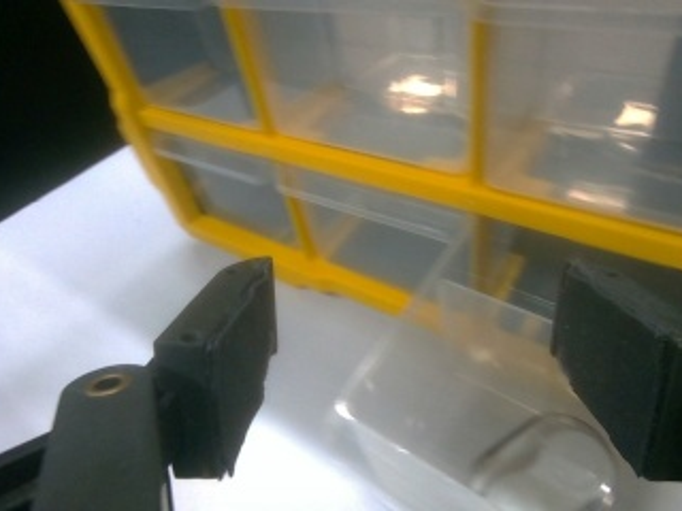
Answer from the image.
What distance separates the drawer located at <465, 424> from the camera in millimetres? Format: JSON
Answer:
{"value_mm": 240}
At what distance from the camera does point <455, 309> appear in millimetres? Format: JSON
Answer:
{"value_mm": 191}
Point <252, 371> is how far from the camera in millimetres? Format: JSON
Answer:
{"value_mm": 87}
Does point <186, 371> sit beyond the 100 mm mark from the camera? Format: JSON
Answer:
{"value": false}
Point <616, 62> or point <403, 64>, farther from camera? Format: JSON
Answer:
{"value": "point <403, 64>"}
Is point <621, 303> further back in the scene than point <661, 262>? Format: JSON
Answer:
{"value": false}
